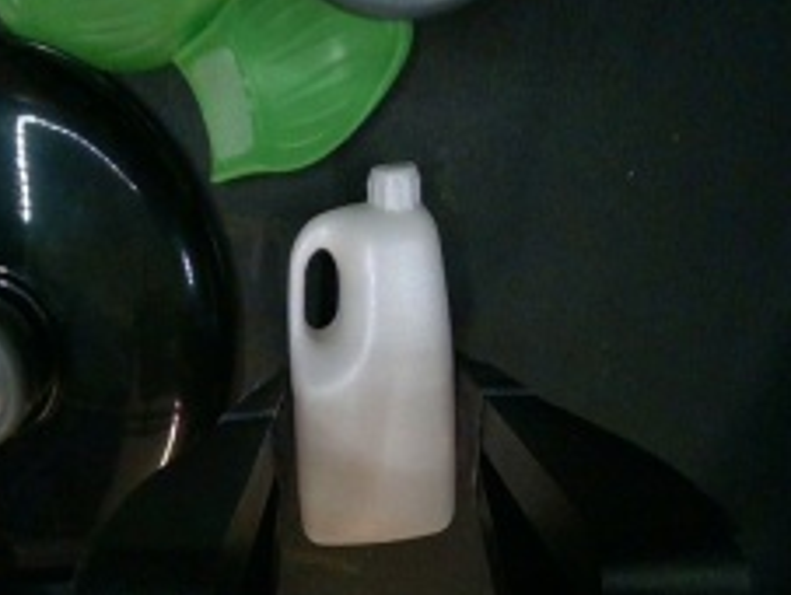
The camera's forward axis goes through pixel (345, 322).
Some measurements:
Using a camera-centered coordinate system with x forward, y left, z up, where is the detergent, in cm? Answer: (12.9, -0.7, -0.8)
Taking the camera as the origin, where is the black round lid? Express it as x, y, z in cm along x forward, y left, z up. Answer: (13.5, 7.6, 1.1)
